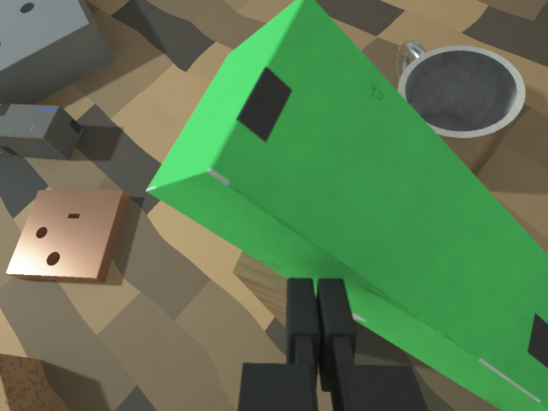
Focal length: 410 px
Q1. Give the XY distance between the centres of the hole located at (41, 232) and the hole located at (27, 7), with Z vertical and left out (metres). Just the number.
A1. 0.24

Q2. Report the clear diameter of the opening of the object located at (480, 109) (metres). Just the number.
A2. 0.06

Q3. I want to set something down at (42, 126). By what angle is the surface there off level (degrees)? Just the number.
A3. 0

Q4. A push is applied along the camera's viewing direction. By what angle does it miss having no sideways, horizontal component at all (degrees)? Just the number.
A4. 28

